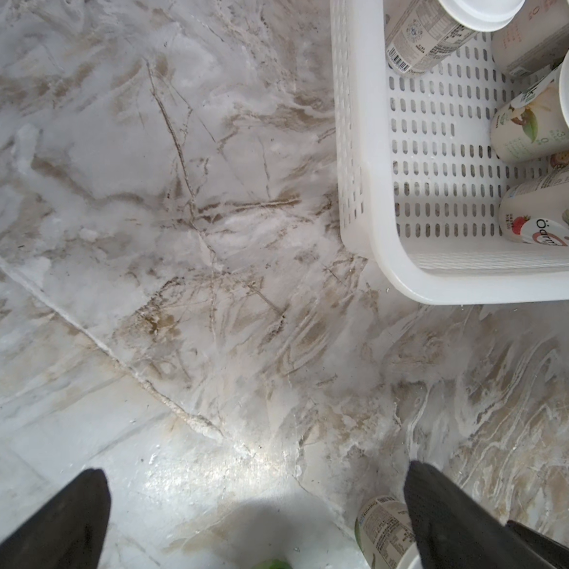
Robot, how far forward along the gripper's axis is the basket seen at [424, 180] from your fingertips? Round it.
22 cm.
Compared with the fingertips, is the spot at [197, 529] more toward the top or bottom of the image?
Bottom.
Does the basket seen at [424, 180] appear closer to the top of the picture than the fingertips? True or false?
True.
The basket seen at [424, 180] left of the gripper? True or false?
False.
